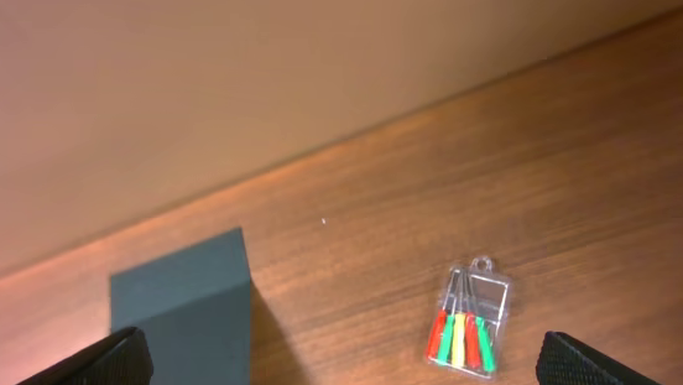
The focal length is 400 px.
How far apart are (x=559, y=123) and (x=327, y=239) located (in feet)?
1.11

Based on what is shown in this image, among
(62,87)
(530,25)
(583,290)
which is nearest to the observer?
(62,87)

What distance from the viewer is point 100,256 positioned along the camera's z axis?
0.58m

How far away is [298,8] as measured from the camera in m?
0.38

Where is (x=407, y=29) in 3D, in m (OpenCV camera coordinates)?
(0.073, -0.179, 0.442)

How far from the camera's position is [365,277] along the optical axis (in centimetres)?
48.3

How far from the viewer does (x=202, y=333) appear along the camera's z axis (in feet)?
1.58

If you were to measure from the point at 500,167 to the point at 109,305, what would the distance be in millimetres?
548

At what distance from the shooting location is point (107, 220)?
571 mm

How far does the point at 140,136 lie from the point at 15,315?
0.35 m

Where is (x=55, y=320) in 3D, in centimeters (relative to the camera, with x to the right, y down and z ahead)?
(-39.2, 17.5, 54.5)

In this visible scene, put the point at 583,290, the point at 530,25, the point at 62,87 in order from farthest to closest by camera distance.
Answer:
the point at 530,25 → the point at 583,290 → the point at 62,87

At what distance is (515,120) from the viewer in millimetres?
536

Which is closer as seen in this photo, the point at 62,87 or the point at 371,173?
the point at 62,87

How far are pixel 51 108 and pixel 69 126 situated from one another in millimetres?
29

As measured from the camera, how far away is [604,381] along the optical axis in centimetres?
7.0

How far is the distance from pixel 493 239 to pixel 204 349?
0.36 metres

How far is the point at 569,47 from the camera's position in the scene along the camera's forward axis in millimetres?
560

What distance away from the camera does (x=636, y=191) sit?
462mm

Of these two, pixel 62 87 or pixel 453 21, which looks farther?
pixel 453 21

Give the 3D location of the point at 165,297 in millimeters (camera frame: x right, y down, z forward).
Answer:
(-231, 138, 524)

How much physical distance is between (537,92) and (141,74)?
0.49 metres

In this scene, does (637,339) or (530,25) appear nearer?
(637,339)
